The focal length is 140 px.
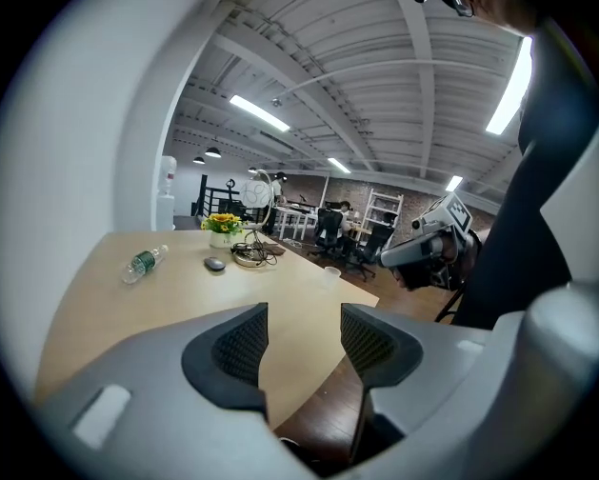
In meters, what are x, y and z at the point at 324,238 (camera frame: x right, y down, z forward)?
(0.475, -0.027, 2.724)

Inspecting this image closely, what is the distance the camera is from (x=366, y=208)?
4488mm

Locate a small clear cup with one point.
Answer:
(331, 274)

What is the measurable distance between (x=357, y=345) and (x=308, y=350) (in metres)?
0.289

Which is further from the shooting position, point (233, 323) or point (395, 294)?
point (395, 294)

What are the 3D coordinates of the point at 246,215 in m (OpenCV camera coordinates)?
(-1.132, -0.514, 2.919)

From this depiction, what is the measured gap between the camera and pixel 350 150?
367.5 centimetres

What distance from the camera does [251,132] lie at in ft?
11.543

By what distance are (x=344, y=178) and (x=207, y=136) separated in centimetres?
497.2

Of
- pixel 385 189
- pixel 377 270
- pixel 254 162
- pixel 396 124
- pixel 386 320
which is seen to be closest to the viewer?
pixel 386 320

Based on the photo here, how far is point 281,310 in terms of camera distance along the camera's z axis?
0.399 metres

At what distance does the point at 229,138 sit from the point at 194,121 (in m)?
1.222

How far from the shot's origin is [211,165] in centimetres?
439.3

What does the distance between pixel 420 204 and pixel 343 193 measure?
2.610 metres

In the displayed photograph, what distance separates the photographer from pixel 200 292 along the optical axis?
0.366m

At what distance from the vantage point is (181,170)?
376.8cm

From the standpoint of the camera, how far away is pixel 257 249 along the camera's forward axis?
642 mm

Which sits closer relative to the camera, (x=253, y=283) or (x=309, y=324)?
(x=309, y=324)
